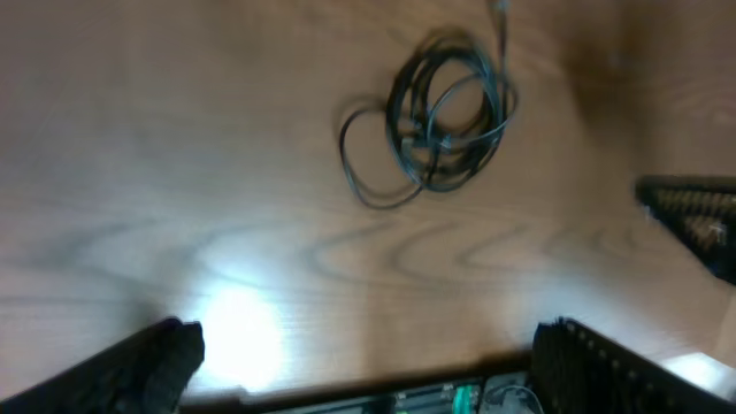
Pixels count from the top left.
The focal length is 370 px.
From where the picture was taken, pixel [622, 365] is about 7.2 centimeters away.
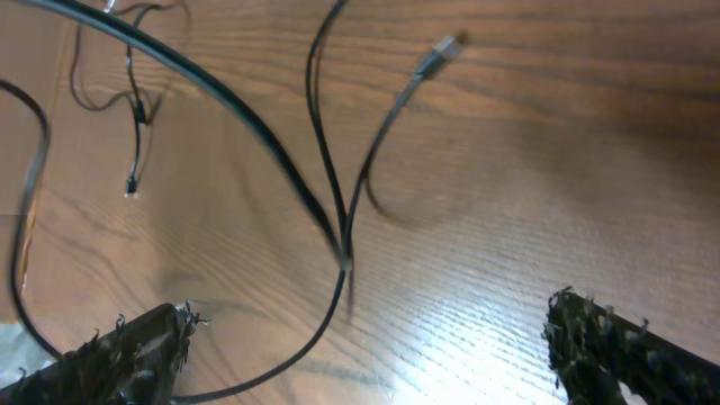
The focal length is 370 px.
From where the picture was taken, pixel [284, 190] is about 31.0 centimeters away.
